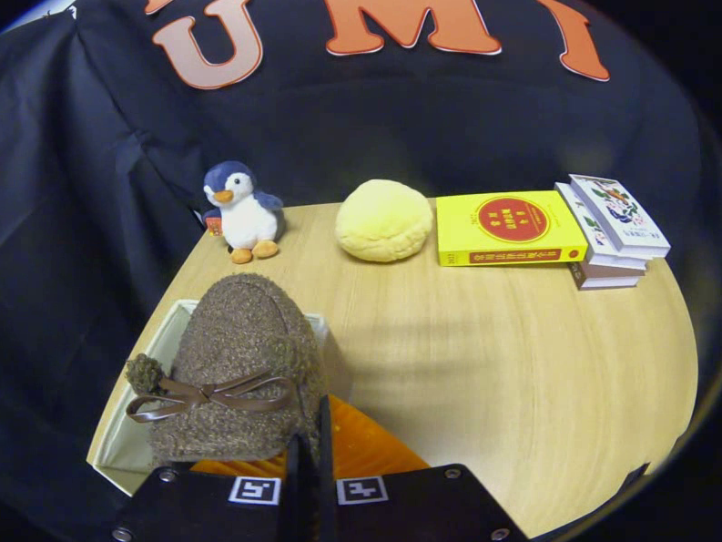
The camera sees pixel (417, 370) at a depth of 37.9 cm.
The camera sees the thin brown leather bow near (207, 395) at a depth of 10.5 cm.
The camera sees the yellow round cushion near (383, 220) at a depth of 45.7 cm.
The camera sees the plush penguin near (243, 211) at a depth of 52.6 cm.
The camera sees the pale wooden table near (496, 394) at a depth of 33.2 cm.
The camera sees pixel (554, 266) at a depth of 46.0 cm.
